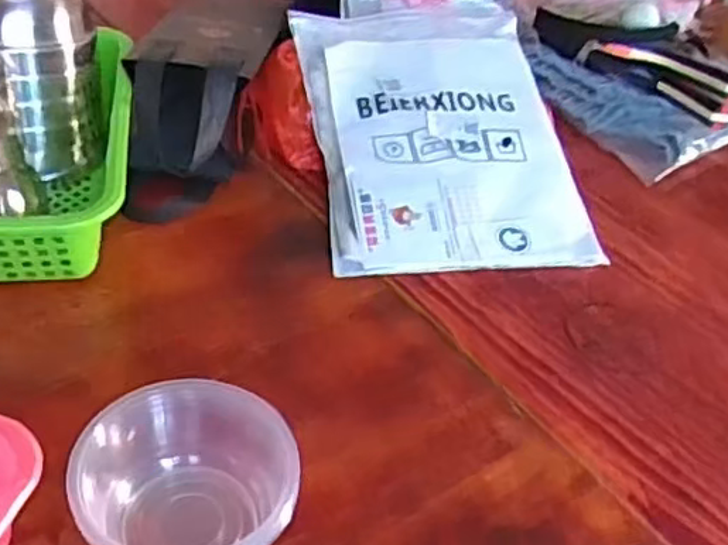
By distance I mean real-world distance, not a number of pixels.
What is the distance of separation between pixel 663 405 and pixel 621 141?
0.346 m

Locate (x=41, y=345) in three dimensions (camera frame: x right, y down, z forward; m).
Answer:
(-0.223, 0.050, 0.548)

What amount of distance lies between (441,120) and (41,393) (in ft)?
1.355

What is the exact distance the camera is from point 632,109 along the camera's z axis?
847 millimetres

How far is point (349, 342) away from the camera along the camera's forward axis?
0.572m

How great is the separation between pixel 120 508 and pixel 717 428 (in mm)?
400

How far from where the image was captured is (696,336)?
0.637 m

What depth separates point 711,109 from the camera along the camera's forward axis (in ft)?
2.658

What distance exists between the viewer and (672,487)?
0.520 m

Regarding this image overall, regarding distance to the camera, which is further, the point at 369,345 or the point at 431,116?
the point at 431,116

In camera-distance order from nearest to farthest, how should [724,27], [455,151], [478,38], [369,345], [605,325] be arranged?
1. [369,345]
2. [605,325]
3. [455,151]
4. [478,38]
5. [724,27]

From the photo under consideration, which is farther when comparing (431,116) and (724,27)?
(724,27)

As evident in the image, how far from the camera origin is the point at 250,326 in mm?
577

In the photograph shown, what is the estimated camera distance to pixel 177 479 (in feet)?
1.468

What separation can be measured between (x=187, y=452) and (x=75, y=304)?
19.7cm

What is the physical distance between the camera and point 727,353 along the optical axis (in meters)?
0.626

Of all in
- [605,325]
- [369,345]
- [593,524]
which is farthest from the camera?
[605,325]

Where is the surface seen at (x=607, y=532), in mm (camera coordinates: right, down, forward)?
(145, 156, 486)

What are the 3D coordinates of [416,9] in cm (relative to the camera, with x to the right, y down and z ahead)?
(5.2, -26.4, 83.3)

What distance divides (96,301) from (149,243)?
7.5 centimetres

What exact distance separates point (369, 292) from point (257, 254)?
0.096m

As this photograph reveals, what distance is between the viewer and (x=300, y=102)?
743mm
